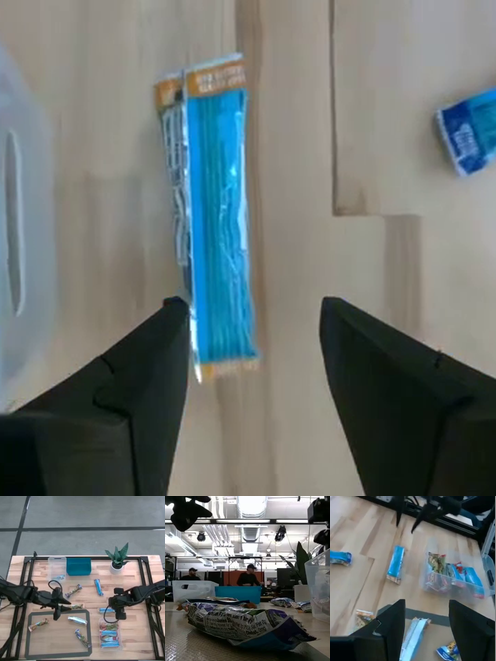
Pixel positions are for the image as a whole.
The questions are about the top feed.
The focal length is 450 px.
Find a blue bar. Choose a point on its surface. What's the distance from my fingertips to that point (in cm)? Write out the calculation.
Where the fingertips would meet: pixel (266, 323), depth ≈ 10.9 cm
Blue bar: pixel (218, 207), depth ≈ 18.5 cm
Forward = object depth - fingertip depth = 18.5 - 10.9 = 7.6 cm
Right of the fingertips ≈ -1.2 cm
Down from the fingertips ≈ -3.5 cm
Total distance = √(forward² + right² + down²) = √(7.6² + (-1.2)² + (-3.5)²) = 8.5 cm
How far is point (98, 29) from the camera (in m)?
0.199
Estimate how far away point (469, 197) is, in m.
0.213
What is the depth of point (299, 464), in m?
0.210
